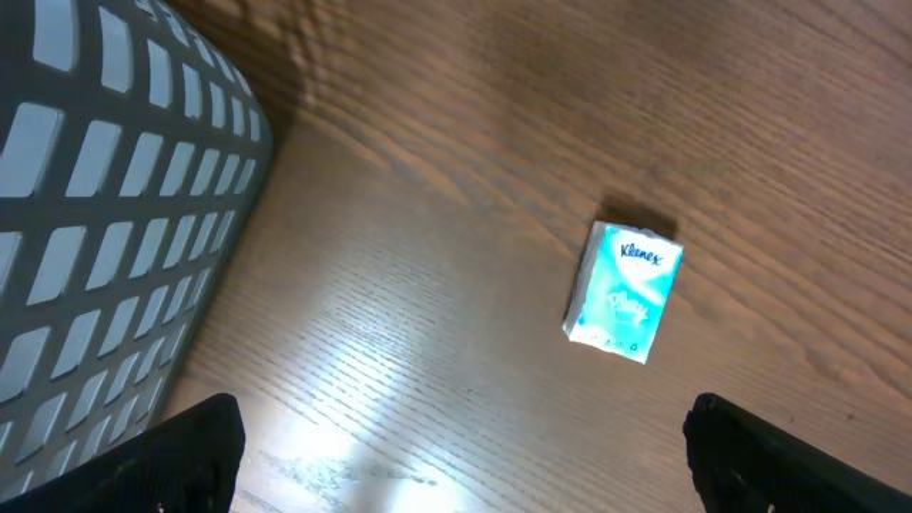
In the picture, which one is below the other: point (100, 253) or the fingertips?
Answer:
The fingertips appear below point (100, 253) in the picture.
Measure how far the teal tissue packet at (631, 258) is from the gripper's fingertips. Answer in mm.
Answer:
About 208 millimetres straight-line.
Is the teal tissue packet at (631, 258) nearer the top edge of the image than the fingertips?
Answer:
Yes.
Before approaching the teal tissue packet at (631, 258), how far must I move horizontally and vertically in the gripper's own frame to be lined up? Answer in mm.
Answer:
It's 102 millimetres right and 49 millimetres down.
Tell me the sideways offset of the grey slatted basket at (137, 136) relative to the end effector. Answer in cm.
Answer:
Should be 10.7 centimetres left.
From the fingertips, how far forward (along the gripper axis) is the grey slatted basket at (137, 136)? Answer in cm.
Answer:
Looks like 8.4 centimetres.
